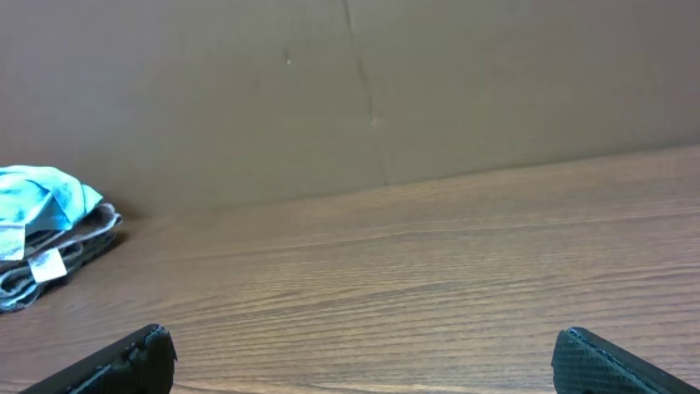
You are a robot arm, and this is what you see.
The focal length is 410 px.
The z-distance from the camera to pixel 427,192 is 0.59 meters.
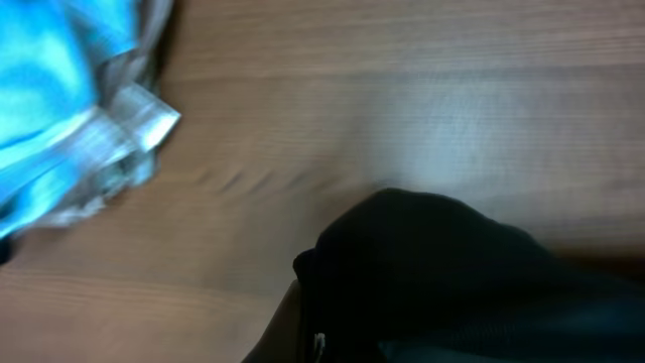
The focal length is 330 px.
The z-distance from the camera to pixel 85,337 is 0.35 meters.
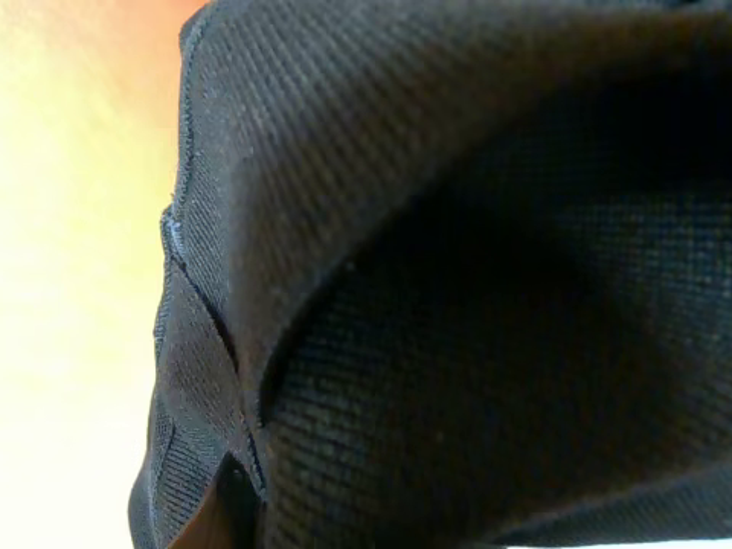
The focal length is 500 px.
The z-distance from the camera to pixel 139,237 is 0.37 meters.
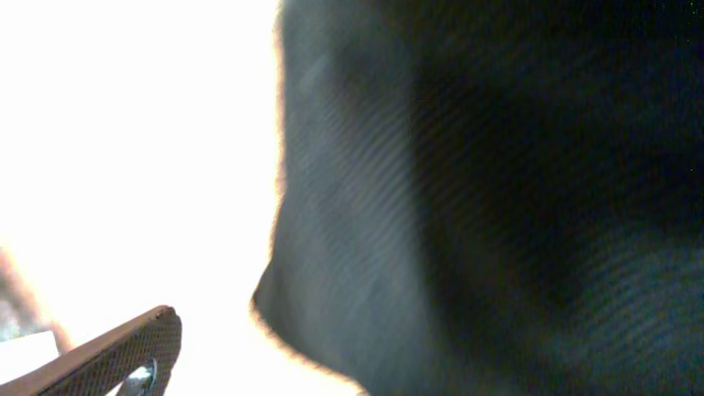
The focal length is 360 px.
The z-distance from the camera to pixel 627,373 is 0.06 meters.
